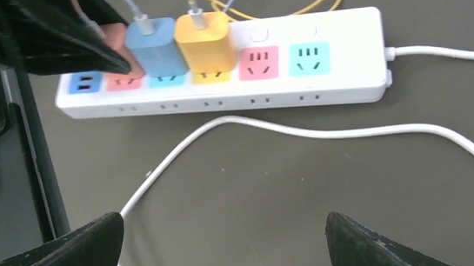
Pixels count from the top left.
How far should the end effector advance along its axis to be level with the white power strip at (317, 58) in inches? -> 6.9
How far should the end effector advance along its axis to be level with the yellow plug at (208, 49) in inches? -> 6.6
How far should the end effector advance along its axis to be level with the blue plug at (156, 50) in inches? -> 6.7
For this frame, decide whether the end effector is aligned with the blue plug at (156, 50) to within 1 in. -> No.
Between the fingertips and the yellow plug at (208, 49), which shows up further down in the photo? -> The fingertips.
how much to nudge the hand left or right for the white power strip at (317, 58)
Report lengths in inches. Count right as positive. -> 3.0
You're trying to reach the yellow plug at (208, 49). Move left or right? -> left
